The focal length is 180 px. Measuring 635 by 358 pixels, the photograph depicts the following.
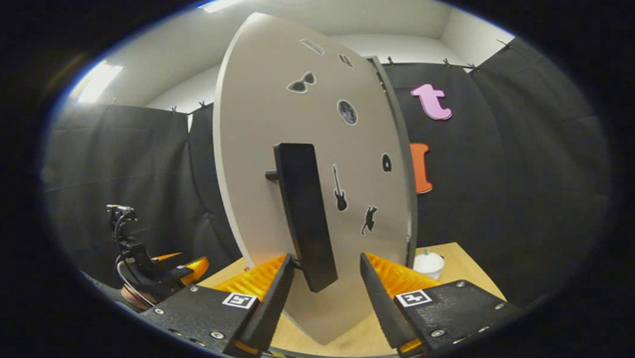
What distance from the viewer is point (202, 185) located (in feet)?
3.366

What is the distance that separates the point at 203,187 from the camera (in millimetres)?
1028

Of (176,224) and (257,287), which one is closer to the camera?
(257,287)

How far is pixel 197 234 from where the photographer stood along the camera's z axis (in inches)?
41.83

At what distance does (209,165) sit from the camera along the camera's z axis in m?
1.028

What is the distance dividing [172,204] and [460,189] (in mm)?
1910

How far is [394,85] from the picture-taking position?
2.645 ft

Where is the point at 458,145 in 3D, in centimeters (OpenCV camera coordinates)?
(75.8, -22.8, 72.5)

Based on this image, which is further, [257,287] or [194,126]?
[194,126]

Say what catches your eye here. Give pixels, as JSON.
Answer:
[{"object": "small white lidded pot", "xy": [429, 262]}, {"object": "pale door", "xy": [275, 101]}, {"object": "black handle", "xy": [301, 201]}]

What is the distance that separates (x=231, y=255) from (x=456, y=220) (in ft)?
5.007

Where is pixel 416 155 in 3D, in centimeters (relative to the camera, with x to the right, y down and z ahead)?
(50.0, -14.4, 81.2)

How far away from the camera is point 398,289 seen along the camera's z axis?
3.05 inches

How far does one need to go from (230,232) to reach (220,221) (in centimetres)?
10.7

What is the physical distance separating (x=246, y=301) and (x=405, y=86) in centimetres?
111.9

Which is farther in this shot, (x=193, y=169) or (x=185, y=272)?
(x=193, y=169)

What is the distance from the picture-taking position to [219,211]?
105.4cm

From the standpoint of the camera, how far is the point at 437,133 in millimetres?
764
